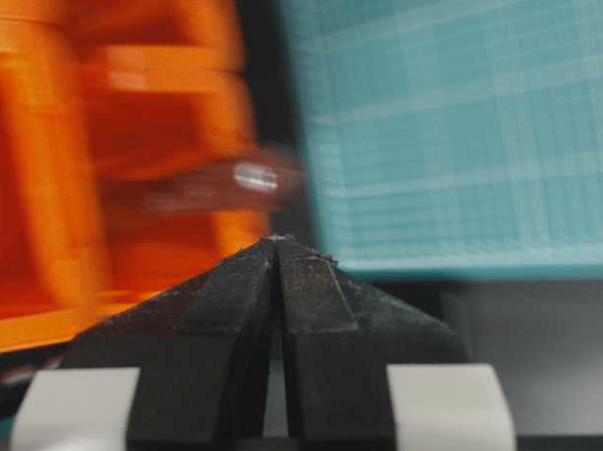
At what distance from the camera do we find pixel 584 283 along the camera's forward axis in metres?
0.349

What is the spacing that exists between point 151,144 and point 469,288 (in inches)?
8.15

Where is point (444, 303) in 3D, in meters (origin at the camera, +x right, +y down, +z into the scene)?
(0.089, 0.049, 0.391)

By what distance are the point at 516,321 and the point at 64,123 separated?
0.902ft

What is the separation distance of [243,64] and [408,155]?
145 millimetres

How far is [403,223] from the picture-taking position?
1.323ft

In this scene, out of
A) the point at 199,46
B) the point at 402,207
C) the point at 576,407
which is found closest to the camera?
the point at 199,46

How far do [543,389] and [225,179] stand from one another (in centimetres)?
22.2

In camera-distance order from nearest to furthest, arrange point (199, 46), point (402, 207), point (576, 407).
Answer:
1. point (199, 46)
2. point (576, 407)
3. point (402, 207)

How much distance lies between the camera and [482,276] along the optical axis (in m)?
0.379

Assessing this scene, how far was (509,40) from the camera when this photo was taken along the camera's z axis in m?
0.365

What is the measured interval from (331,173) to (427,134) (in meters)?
0.071

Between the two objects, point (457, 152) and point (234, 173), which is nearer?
point (234, 173)

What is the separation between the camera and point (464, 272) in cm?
38.4

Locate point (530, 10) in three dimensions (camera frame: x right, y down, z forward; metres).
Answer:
(0.131, -0.124, 0.359)

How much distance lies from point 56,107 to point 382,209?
9.49 inches

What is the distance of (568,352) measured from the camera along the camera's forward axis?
0.355m

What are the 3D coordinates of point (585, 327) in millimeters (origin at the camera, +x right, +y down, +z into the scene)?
(159, 57, 350)

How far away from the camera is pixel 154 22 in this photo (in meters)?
0.315

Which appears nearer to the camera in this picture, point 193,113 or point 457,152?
point 193,113

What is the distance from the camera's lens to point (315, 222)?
17.19 inches

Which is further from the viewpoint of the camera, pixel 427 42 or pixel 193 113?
pixel 427 42

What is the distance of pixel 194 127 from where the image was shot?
1.043 ft
